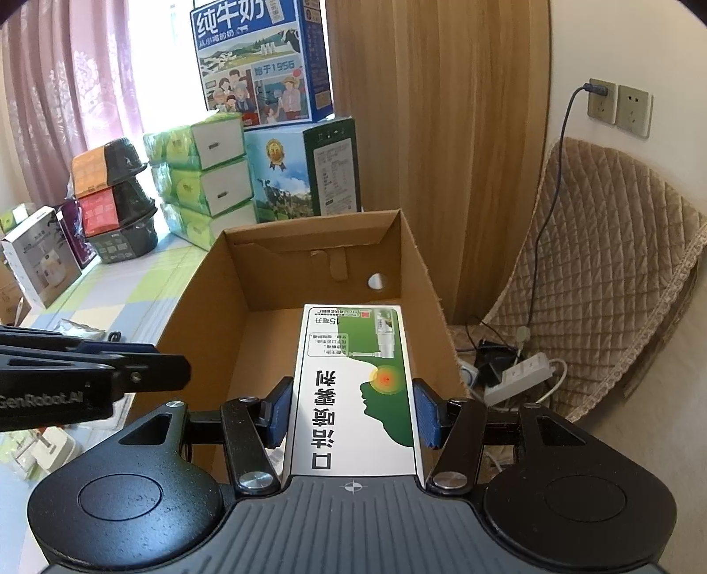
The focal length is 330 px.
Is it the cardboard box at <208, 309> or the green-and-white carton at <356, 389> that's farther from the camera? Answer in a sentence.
Between the cardboard box at <208, 309> and the green-and-white carton at <356, 389>, the object deeper in the scene is the cardboard box.
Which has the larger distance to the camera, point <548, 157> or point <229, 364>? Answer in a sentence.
Of point <548, 157> and point <229, 364>, the one farther from the camera is point <548, 157>.
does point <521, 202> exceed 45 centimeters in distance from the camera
Yep.
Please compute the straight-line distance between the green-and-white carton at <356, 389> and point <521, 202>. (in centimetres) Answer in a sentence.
Measured point to point, the green-and-white carton at <356, 389> and point <521, 202> are 81.3 centimeters apart.
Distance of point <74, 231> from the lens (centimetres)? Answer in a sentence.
In this image, the depth of point <74, 231> is roughly 56.0 centimeters.
